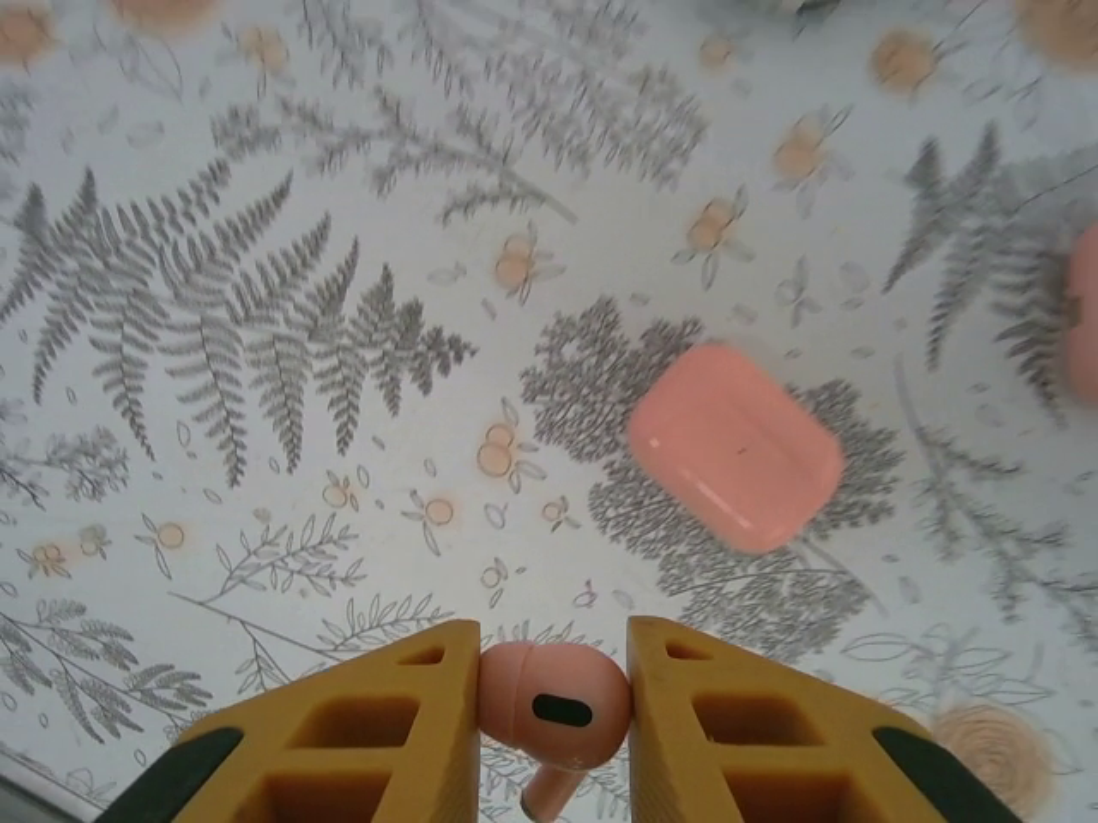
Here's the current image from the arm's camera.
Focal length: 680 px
Operator: In a list sorted by increasing x-coordinate, would an object exactly at the image centre come before or after the closed pink case near (x=736, y=443)?
Robot: before
Operator: To group a napkin with the closed pink case near (x=736, y=443), which side of the photo, left or right, should it be placed on?
Robot: right
